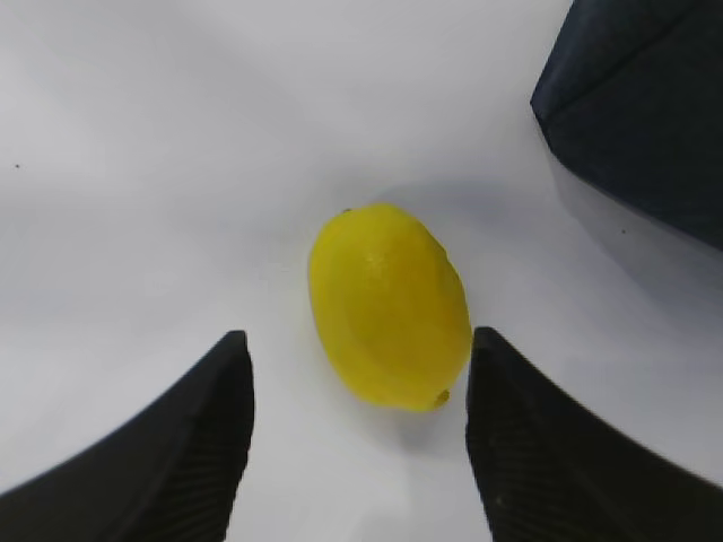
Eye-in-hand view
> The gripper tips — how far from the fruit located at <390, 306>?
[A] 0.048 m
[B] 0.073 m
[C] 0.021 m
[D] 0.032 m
A
